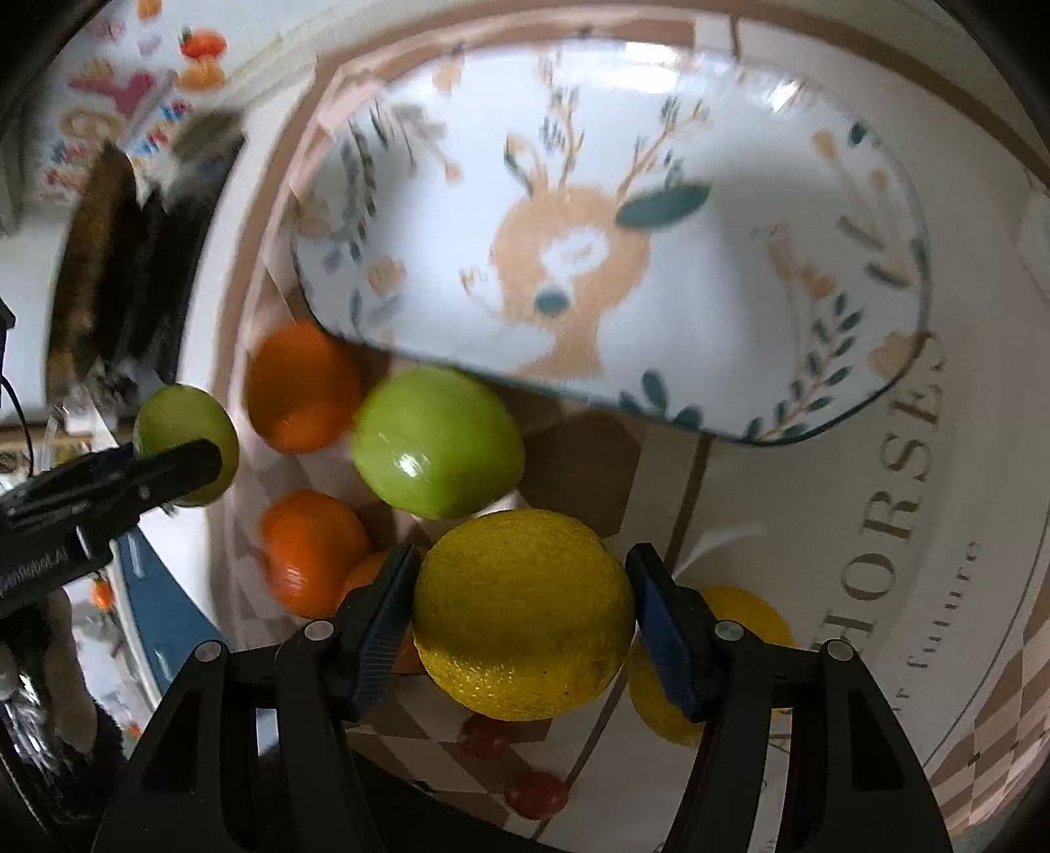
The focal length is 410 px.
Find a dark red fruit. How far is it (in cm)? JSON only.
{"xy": [483, 735], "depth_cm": 15.7}
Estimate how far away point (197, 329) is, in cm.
25.9
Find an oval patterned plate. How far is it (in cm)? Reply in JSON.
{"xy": [650, 229], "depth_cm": 12.4}
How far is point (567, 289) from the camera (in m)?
0.137
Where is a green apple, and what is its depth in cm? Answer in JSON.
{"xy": [435, 442], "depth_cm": 11.6}
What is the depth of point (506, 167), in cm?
14.2
